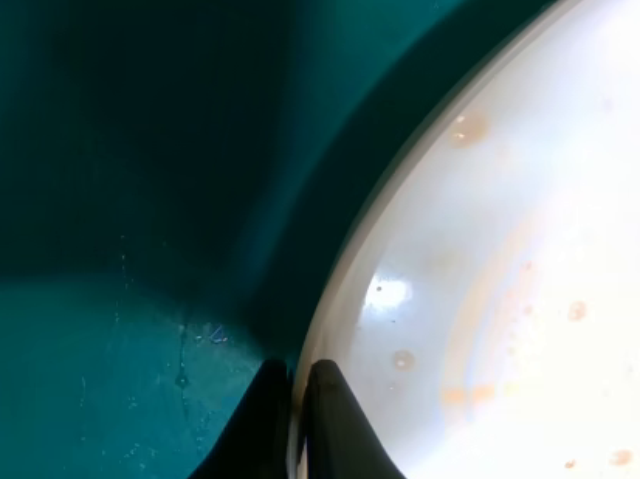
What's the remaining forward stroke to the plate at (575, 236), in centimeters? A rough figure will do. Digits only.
2
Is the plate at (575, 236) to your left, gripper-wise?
no
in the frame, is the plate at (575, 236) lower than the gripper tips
no
